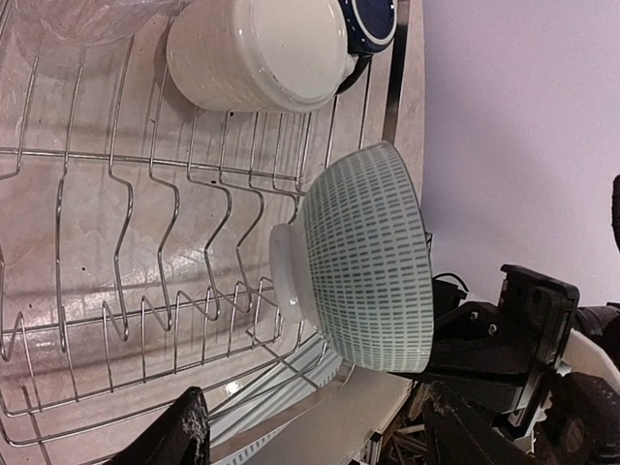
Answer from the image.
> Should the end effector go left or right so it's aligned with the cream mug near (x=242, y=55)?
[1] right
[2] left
2
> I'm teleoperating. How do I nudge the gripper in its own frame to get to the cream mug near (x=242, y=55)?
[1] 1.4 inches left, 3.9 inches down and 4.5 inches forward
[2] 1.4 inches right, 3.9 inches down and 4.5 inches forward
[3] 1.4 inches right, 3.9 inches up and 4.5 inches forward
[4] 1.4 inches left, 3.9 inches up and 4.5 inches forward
4
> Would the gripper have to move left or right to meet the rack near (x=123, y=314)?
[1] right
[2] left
2
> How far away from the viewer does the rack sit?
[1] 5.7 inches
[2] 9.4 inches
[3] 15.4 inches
2
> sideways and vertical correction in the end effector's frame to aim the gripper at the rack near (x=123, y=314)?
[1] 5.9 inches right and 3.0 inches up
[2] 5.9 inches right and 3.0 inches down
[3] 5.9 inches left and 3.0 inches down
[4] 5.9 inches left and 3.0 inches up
3
